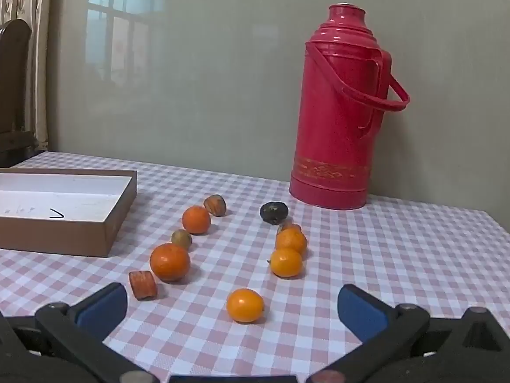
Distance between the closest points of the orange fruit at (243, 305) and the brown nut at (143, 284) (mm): 69
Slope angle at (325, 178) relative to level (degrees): 84
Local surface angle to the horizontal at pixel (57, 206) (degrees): 2
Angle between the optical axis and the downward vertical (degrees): 71
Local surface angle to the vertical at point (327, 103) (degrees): 3
